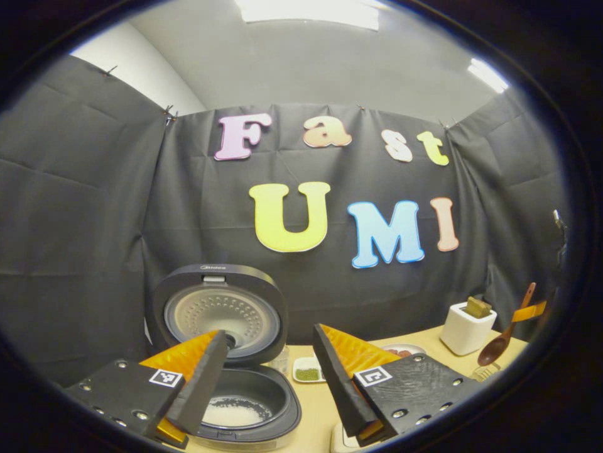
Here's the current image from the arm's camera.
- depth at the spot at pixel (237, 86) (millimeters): 2070
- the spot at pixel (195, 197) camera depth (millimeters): 852
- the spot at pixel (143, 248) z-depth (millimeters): 751
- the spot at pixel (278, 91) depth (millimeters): 2246
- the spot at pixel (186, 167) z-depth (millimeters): 885
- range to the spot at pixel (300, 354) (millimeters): 594
